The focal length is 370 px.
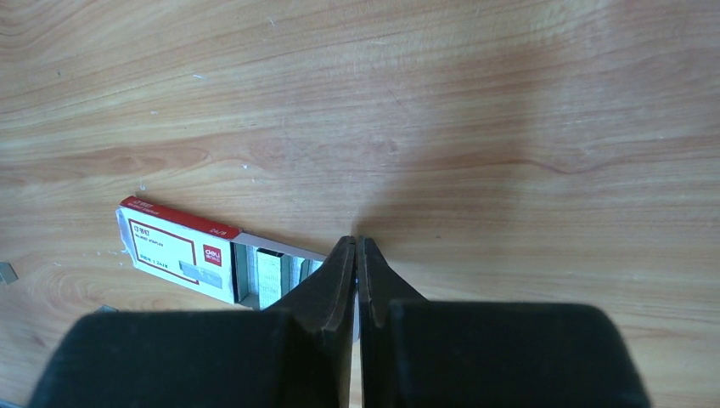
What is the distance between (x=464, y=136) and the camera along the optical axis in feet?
0.393

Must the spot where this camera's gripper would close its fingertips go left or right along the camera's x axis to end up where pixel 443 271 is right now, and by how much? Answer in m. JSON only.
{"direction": "right", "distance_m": 0.040}

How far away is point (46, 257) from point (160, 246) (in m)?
0.138

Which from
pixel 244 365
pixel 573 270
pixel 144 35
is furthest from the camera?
pixel 144 35

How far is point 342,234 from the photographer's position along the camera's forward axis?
15.4 cm

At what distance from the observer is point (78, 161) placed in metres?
0.196

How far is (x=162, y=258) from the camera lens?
18.7 cm

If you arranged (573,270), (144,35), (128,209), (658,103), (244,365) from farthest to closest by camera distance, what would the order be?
(128,209) → (144,35) → (573,270) → (658,103) → (244,365)

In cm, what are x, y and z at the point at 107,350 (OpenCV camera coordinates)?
(-2.2, 1.3, 3.1)

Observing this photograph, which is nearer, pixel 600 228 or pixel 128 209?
pixel 600 228

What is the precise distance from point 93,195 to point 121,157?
0.137 feet

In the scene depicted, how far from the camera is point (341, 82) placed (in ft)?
0.417

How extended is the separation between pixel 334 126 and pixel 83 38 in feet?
0.407

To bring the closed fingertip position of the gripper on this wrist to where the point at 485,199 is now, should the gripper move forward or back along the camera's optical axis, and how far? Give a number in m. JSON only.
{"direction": "back", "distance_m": 0.023}

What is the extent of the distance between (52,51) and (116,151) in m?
0.052

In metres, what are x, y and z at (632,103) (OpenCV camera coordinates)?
(0.077, -0.027, 0.100)

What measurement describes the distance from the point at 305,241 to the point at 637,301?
0.126 metres

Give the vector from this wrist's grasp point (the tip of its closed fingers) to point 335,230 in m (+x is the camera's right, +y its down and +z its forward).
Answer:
(-0.003, -0.006, 0.005)

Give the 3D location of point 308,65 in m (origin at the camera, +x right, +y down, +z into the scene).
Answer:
(-0.017, -0.048, 0.129)

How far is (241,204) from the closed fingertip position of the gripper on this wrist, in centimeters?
5.3

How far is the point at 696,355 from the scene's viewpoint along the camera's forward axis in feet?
0.402

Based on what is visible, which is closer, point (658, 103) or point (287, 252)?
point (658, 103)

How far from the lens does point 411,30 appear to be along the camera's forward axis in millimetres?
112

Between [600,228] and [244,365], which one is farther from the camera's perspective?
[600,228]

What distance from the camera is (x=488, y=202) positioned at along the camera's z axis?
12.6 cm

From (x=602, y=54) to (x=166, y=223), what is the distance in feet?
0.604

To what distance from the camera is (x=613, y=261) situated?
0.119 meters
